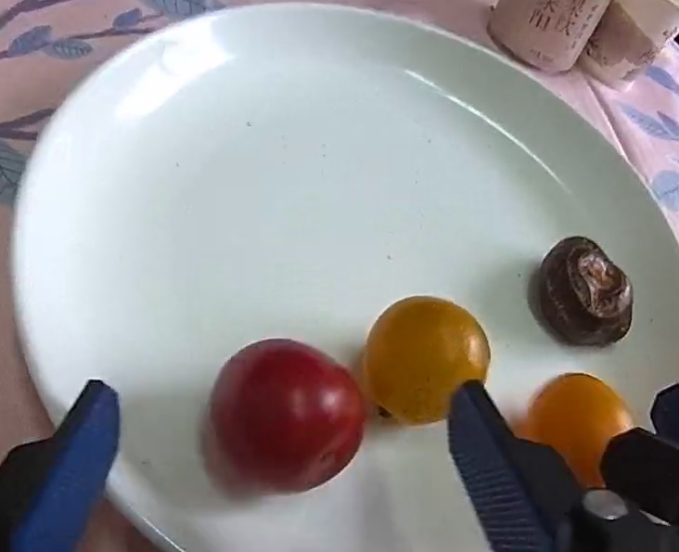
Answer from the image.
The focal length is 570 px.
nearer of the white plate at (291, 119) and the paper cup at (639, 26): the white plate
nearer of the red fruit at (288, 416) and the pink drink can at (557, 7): the red fruit
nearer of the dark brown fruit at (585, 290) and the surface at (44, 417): the surface at (44, 417)
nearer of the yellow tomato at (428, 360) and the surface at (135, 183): the yellow tomato at (428, 360)
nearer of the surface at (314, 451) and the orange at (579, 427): the surface at (314, 451)
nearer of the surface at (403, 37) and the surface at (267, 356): the surface at (267, 356)
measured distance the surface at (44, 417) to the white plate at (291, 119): 155 mm
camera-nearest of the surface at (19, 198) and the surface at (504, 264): the surface at (19, 198)
